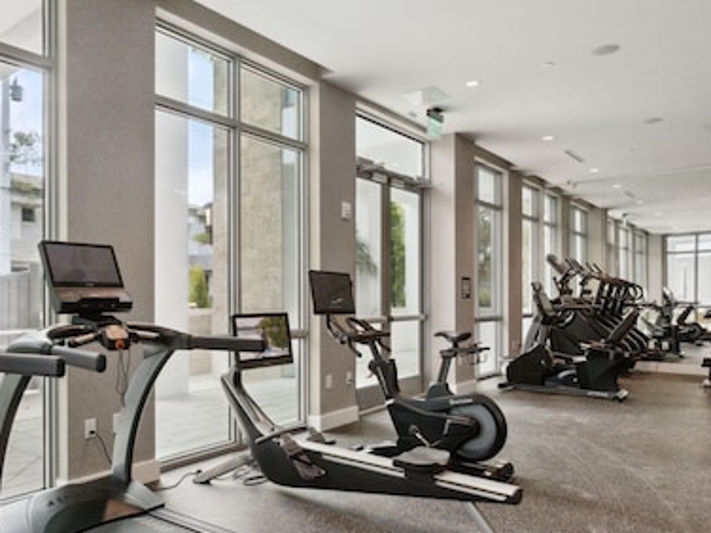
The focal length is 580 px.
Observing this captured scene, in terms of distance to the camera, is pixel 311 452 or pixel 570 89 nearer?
pixel 311 452

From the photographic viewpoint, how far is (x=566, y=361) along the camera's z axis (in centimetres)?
729

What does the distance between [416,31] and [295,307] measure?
8.27 ft

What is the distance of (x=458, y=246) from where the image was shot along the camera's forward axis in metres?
7.39

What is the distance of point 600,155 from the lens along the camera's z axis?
8574 mm

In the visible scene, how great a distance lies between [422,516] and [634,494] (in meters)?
1.44

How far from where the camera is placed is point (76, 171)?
340 centimetres

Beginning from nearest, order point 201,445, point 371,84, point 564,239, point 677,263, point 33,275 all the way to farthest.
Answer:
point 33,275
point 201,445
point 371,84
point 677,263
point 564,239

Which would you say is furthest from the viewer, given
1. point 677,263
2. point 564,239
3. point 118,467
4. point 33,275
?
point 564,239

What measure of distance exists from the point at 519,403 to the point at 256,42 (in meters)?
4.69

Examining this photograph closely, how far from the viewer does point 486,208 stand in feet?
28.7

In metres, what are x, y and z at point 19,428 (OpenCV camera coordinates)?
(-2.08, 1.00, 3.41)

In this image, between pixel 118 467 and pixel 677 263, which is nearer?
pixel 118 467

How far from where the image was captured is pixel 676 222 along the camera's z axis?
849cm

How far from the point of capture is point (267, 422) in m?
3.59

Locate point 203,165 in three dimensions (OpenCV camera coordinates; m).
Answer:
(-1.21, -0.79, 4.56)

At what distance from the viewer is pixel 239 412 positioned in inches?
141

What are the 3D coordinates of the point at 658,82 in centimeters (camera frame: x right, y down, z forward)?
(275, -168, 570)

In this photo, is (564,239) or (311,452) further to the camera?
(564,239)

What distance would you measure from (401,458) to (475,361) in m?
4.86

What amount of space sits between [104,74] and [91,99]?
199 millimetres

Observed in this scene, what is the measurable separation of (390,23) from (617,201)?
670cm

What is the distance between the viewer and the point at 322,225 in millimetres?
5434
